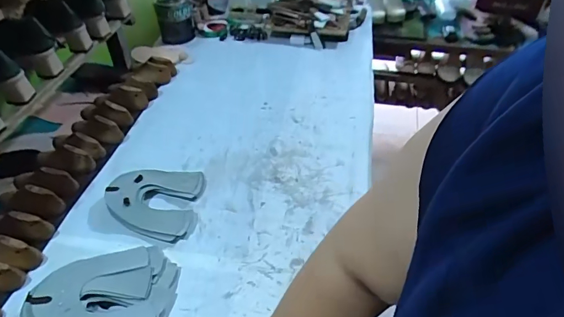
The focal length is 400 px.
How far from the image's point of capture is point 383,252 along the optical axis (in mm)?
419

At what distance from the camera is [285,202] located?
0.805 meters

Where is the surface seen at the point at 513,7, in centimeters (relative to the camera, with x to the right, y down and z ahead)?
(90.0, -58.7, 157.0)

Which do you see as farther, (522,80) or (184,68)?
(184,68)

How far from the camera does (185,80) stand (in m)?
1.126

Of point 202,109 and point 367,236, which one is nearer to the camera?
point 367,236

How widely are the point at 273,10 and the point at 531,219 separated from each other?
1205 mm

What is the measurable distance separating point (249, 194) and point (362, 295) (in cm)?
40.6

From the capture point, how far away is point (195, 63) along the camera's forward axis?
120.7cm

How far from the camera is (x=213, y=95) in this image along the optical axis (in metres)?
1.075

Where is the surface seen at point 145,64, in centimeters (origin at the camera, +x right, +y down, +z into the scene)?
(-36.8, -25.4, 109.3)

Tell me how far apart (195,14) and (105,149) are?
0.617 m

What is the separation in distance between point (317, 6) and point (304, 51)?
153 millimetres

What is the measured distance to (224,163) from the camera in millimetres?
882

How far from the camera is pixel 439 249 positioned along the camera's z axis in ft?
0.865

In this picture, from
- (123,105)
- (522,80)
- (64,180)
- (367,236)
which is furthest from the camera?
(123,105)

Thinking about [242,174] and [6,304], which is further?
[242,174]

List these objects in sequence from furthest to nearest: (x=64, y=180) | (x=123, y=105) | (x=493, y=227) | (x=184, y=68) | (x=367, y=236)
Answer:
(x=184, y=68) → (x=123, y=105) → (x=64, y=180) → (x=367, y=236) → (x=493, y=227)

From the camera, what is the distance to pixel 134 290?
63.8cm

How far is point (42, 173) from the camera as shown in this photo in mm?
787

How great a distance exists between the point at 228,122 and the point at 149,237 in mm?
329

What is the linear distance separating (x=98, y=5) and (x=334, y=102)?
2.183ft

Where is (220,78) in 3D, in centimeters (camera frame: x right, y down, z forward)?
(-17.1, -22.2, 112.3)
